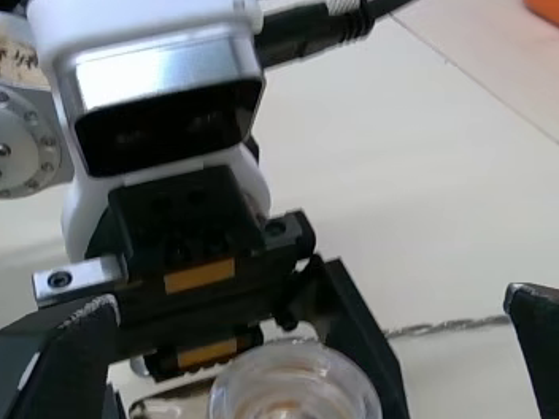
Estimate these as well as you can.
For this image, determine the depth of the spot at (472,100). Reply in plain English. 0.499 m from the camera.
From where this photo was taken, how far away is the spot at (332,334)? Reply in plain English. Around 0.170 m.
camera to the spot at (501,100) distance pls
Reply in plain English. Around 0.499 m.
